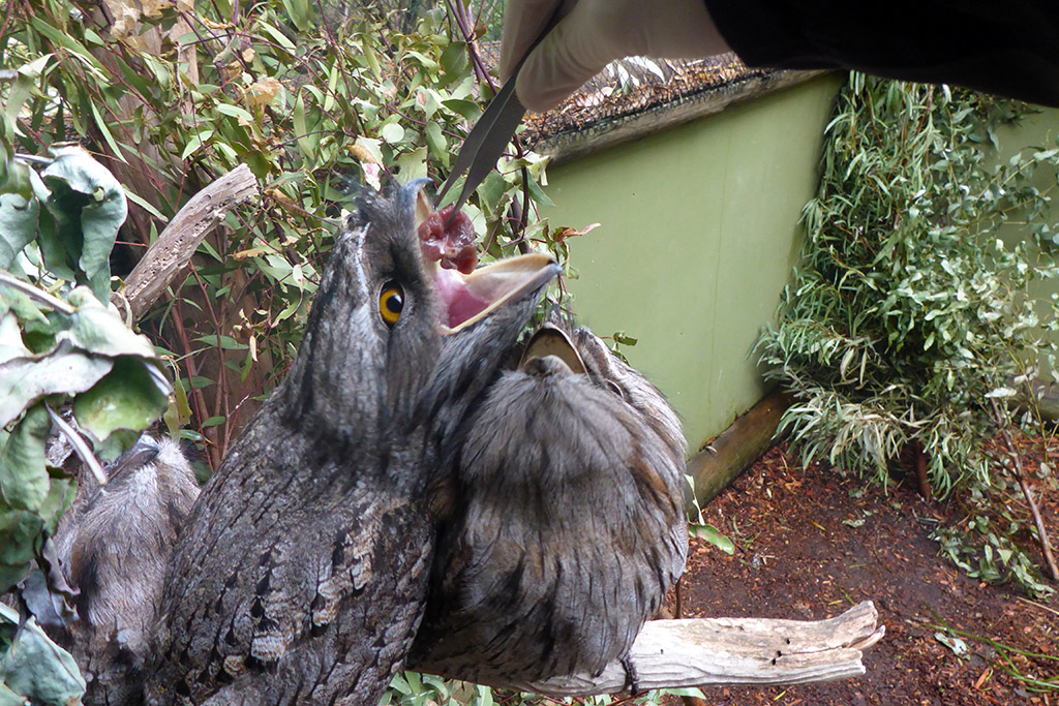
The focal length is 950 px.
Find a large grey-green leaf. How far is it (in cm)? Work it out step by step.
Pixel: (86, 213)
Edge pixels: (72, 147), (101, 299)
Size in pixels = sqrt((101 - 72)^2 + (299 - 147)^2) = 155 px
Physical size: about 7.8 cm
Distance = focal length * physical size / size in pixels = 950 * 7.8 / 155 = 47.8 cm
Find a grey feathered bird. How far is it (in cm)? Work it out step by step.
Pixel: (555, 519)
Edge pixels: (501, 680), (612, 357)
Size in pixels = sqrt((612 - 501)^2 + (680 - 357)^2) = 342 px
Physical size: about 22.2 cm
Distance = focal length * physical size / size in pixels = 950 * 22.2 / 342 = 61.7 cm
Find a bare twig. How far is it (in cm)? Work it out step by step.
Pixel: (185, 237)
Edge pixels: (129, 307), (247, 166)
Size in pixels = sqrt((247 - 129)^2 + (307 - 166)^2) = 184 px
Physical size: about 13.2 cm
Distance = focal length * physical size / size in pixels = 950 * 13.2 / 184 = 68.2 cm
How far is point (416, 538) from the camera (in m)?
0.59
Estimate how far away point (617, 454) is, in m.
0.59
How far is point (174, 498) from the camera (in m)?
0.69
